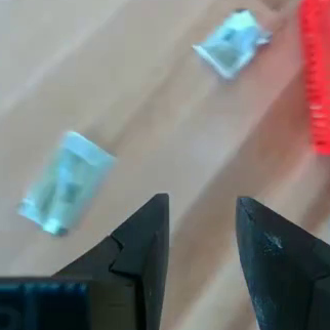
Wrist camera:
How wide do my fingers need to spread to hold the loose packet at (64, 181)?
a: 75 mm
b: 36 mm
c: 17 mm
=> b
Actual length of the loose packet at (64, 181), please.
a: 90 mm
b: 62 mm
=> b
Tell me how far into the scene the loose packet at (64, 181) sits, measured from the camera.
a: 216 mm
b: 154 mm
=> a
